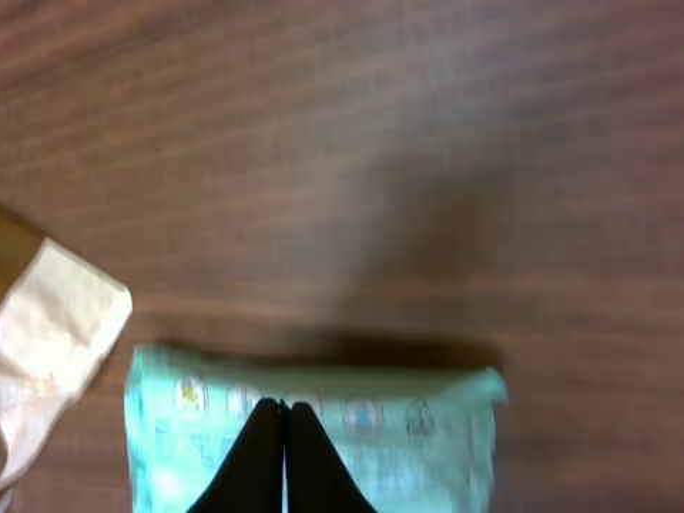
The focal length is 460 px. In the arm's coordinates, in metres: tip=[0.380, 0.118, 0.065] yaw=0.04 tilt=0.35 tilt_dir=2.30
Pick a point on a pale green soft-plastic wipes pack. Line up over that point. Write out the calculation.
Pale green soft-plastic wipes pack: pixel (408, 419)
Spot straight below the gripper: (335, 321)
Error right in the image ~ 0.025 m
Error up in the image ~ -0.022 m
Image right, in the arm's axes = (cos(yaw), sin(yaw)) = (cos(0.04), sin(0.04)) = (0.999, 0.040)
Image up, in the arm's axes = (-sin(yaw), cos(yaw)) = (-0.040, 0.999)
Move = error right * image right + error up * image up = 0.025 * (0.999, 0.040) + (-0.022) * (-0.040, 0.999) = (0.026, -0.021) m
Goal = tip + move = (0.380, 0.118) + (0.026, -0.021) = (0.406, 0.097) m
Distance to move = sqrt(0.026**2 + (-0.021)**2) = 0.033 m
Lined up already (within 0.02 m)? 0.033 >= 0.02, so no
